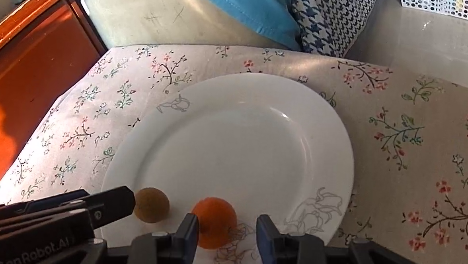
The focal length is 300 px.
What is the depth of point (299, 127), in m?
0.226
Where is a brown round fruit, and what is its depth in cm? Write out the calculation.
Location: (152, 206)
Endpoints: (150, 223), (153, 188)
Apparent size = sqrt((153 - 150)^2 + (223 - 188)^2) = 35 px
Actual size: about 2.6 cm
Distance from the camera = focal length * actual size / apparent size = 300 * 2.6 / 35 = 22.3 cm
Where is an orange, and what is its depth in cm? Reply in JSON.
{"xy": [216, 215], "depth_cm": 15.7}
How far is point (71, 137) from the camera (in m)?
0.347
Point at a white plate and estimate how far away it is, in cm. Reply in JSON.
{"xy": [260, 143], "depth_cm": 23.5}
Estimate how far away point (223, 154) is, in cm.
24.1
